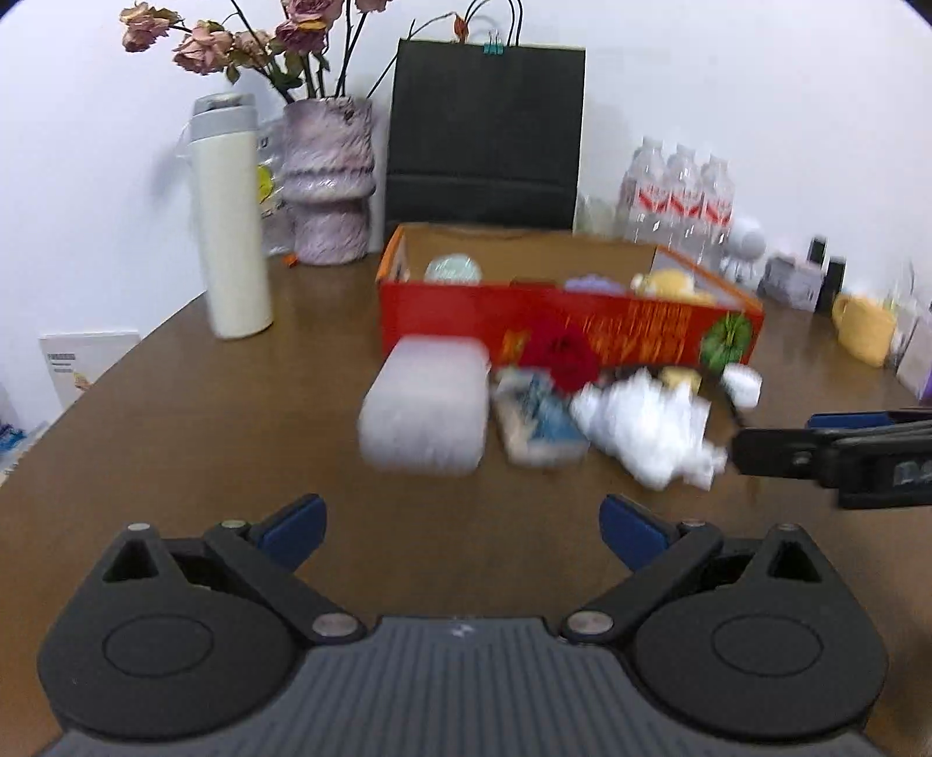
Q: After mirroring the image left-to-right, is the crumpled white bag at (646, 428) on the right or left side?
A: left
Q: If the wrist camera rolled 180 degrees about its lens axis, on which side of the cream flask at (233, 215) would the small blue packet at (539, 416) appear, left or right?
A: left
